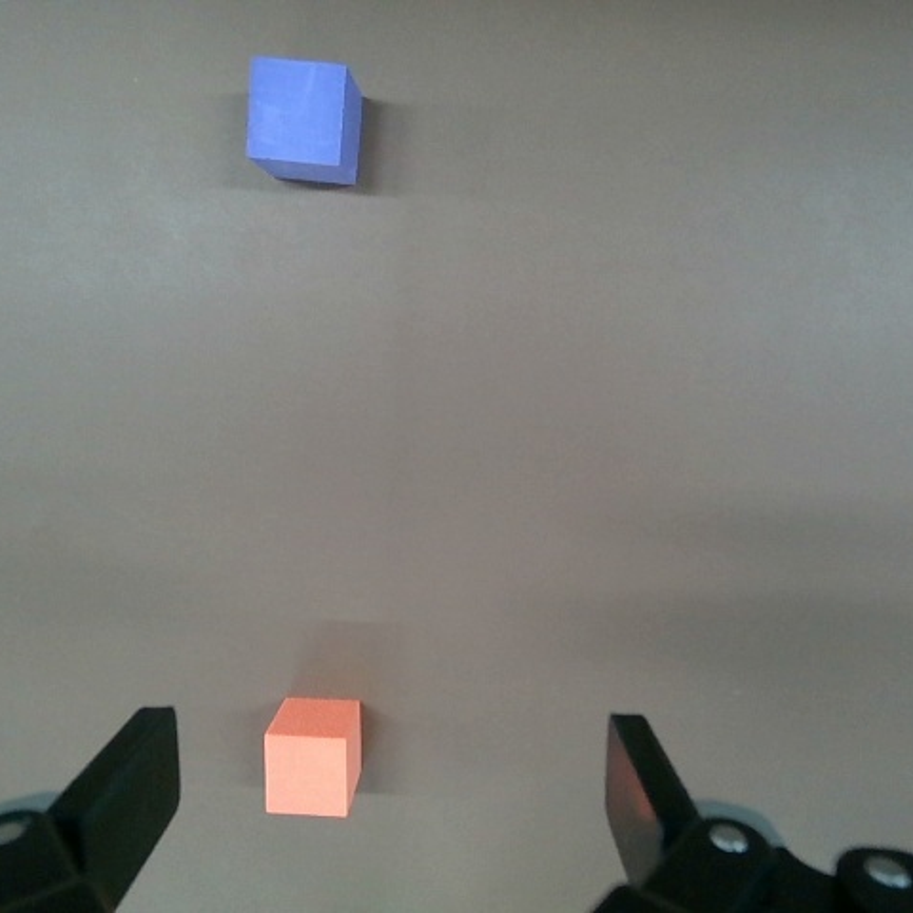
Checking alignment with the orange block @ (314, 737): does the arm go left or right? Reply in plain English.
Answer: The orange block @ (314, 737) lies to the gripper's left.
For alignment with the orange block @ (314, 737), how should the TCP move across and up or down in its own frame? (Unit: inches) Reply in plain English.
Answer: The in-plane displacement from the gripper axis to the orange block @ (314, 737) amounts to 3.2 in left and 7.2 in down.
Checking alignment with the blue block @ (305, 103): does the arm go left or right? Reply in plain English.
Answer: The blue block @ (305, 103) lies to the gripper's left.
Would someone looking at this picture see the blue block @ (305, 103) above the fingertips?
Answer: Yes.
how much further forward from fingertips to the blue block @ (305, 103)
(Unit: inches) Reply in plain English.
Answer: For the fingertips to be even with the blue block @ (305, 103), the arm must advance 12.4 in.
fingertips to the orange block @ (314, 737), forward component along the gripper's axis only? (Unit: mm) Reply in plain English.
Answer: Projected onto the approach axis, the distance from the fingertips to the orange block @ (314, 737) comes to 349 mm.
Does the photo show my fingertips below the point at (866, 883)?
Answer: No.
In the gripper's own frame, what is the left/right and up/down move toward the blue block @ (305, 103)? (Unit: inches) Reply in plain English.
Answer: To center the blue block @ (305, 103) on the tool axis, the gripper moves 2.9 in left and 9.6 in up.
